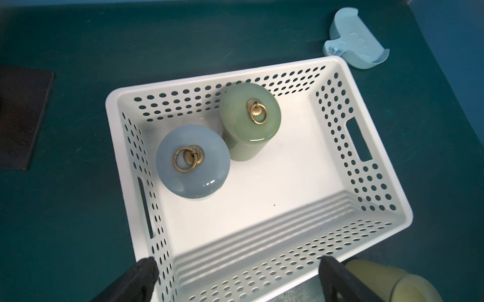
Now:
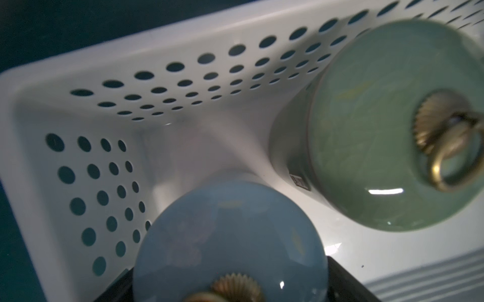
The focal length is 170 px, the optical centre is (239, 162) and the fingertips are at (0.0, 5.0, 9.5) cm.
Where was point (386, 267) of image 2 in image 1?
[286, 205]
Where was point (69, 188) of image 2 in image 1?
[127, 132]
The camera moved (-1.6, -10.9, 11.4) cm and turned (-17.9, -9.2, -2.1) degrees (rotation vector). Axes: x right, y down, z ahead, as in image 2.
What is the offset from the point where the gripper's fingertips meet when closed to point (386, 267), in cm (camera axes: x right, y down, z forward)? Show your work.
In image 1: (286, 205)
Lens distortion: small
With the camera's turn undone = (286, 205) rotated by (17.9, 9.2, 2.1) degrees = (314, 154)
Shift in y = 154 − 267 = -113 px
Pixels from centre = 154 − 162 = -8 px
Depth = (focal length × move down − pixels from centre × move ahead) ÷ shift = (170 × (-10.9) − (-8) × 11.4) ÷ (-113) = (-1853 − (-91.2)) ÷ (-113) = -1761.8 ÷ (-113) = 15.6 cm
Right of the camera ≈ 13.6 cm
Down from the camera ≈ 9.0 cm
Offset = (right, down, depth) − fingertips = (13.6, 9.0, 15.6) − (0.0, 5.0, 9.5) = (13.6, 4.0, 6.1) cm
Between the fingers? no
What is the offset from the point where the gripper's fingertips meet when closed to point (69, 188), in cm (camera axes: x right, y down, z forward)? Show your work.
In image 1: (127, 132)
Lens distortion: small
With the camera's turn undone = (127, 132) rotated by (17.9, 9.2, 2.1) degrees = (155, 74)
Shift in y = 74 − 188 = -114 px
Pixels from centre = 74 − 162 = -88 px
Depth = (focal length × move down − pixels from centre × move ahead) ÷ shift = (170 × (-10.9) − (-88) × 11.4) ÷ (-114) = (-1853 − (-1003.2)) ÷ (-114) = -849.8 ÷ (-114) = 7.5 cm
Right of the camera = (x − centre x) × depth ÷ focal length = (69 − 239) × 7.5 ÷ 170 = -7.5 cm
Down from the camera = (y − centre y) × depth ÷ focal length = (188 − 162) × 7.5 ÷ 170 = 1.1 cm
Offset = (right, down, depth) − fingertips = (-7.5, 1.1, 7.5) − (0.0, 5.0, 9.5) = (-7.5, -3.9, -2.0) cm
Between the fingers? no
